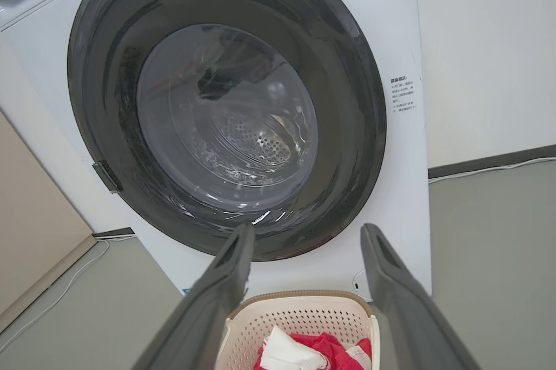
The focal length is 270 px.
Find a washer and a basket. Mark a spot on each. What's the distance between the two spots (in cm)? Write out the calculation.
Washer: pixel (246, 92), depth ≈ 41.5 cm
Basket: pixel (309, 312), depth ≈ 52.9 cm
Gap across the image ≈ 41.2 cm
Depth gap = 52.9 − 41.5 = 11.4 cm
Total distance = √(gap across the image² + depth gap²) = √(41.2² + 11.4²) = 42.7 cm
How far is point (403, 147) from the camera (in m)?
0.40
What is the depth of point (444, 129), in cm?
84.7
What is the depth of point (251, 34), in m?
0.34
